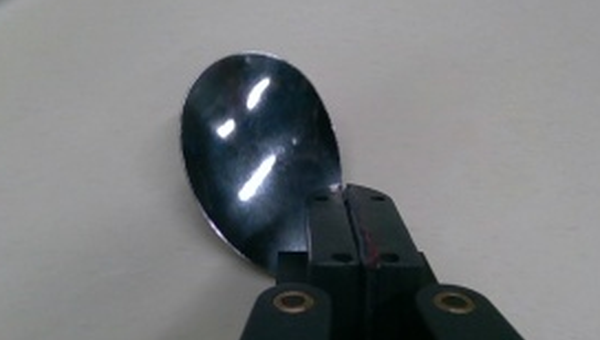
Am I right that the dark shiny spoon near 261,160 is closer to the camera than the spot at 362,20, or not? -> Yes
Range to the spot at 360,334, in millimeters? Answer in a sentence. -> From the lens, the spot at 360,334 is about 78 mm away.
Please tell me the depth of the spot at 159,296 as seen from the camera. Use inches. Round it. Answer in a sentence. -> The spot at 159,296 sits 4 in from the camera.
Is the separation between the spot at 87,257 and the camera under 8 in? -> Yes
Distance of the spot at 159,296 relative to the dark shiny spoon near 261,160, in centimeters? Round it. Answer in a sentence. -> As the crow flies, the dark shiny spoon near 261,160 to the spot at 159,296 is 4 cm.
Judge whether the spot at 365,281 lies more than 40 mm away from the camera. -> Yes
